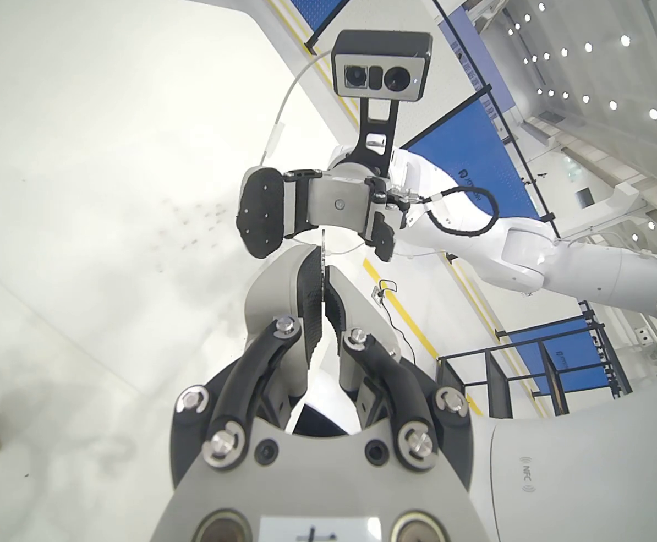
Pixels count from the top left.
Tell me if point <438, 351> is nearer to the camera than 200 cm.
No.
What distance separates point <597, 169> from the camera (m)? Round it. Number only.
3.88
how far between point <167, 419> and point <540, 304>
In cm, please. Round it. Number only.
452
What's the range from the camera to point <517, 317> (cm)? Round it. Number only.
380
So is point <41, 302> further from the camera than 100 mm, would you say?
Yes.
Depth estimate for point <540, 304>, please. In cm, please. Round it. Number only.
353
